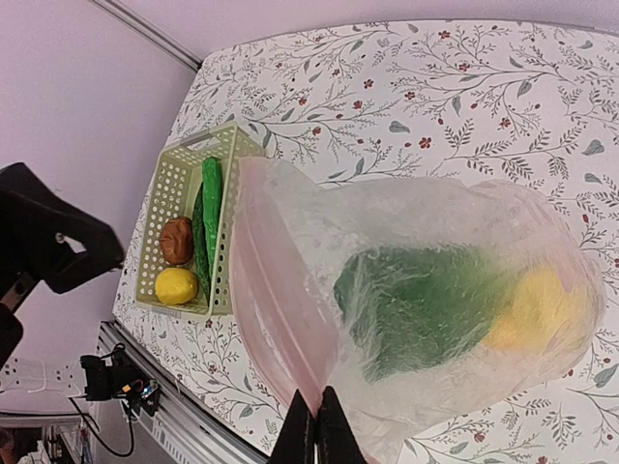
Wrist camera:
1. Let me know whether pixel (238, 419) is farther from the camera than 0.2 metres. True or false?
True.
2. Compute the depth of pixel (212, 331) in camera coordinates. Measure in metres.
Approximately 0.50 metres.
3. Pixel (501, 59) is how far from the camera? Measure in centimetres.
Approximately 36 centimetres.
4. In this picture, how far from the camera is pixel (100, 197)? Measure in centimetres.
Maybe 67 centimetres.
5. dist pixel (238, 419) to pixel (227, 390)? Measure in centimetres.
Looks like 5 centimetres.
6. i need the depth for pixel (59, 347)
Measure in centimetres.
Pixel (59, 347) sits about 63 centimetres away.
